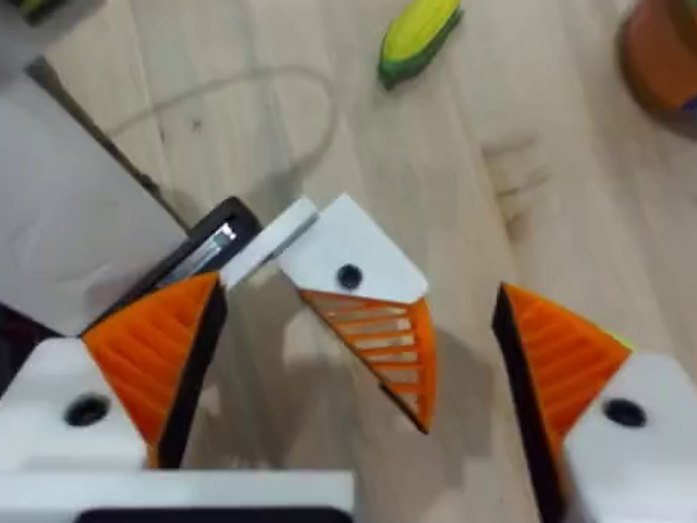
how far away is the vegetable at column 422, row 29 from the camera in this shot
[centimeters] Use a full sentence. As far as I can tell, the vegetable at column 422, row 29 is 40.2 cm from the camera.
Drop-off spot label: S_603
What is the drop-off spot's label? S_603
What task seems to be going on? Handling a loose gripper finger
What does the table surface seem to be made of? It seems to be made of wood.
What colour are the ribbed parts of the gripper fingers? The ribbed parts are orange.
